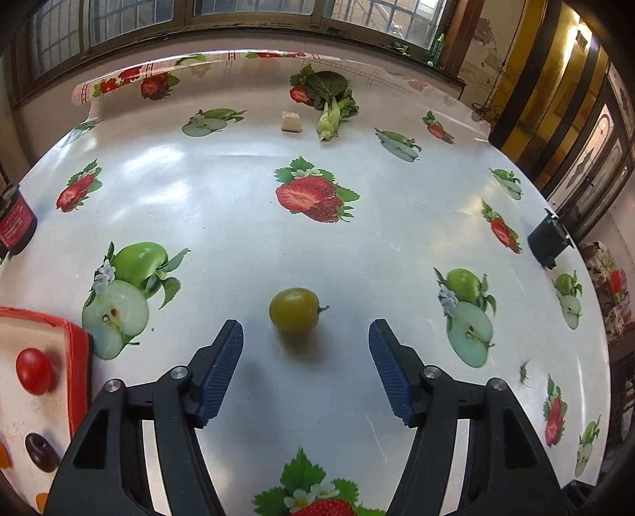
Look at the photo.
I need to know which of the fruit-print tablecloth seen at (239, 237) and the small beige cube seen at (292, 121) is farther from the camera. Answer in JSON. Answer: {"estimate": "small beige cube"}
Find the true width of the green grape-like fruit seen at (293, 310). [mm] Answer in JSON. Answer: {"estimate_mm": 28}
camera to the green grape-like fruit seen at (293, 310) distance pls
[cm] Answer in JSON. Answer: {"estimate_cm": 12.4}
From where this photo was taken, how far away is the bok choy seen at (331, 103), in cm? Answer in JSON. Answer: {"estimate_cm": 29.0}
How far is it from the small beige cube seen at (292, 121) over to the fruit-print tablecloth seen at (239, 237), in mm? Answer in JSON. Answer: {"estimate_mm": 179}
